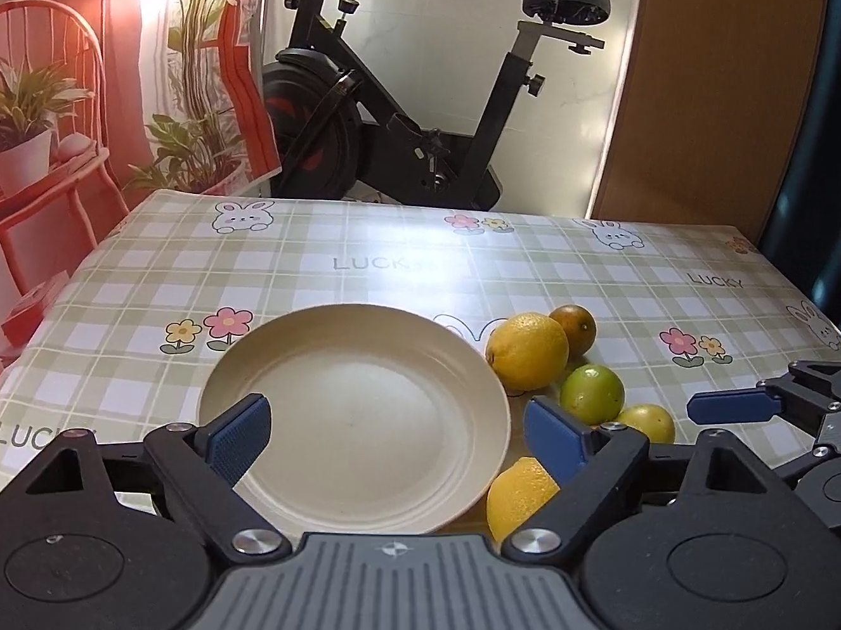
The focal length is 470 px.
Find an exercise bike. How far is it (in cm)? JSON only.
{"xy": [318, 86], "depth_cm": 117.5}
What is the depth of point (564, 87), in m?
1.175
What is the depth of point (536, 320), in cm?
32.0
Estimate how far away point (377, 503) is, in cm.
25.0
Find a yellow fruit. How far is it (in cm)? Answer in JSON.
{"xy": [526, 352], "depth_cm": 30.6}
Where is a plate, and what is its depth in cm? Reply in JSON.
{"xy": [389, 415], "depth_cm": 30.5}
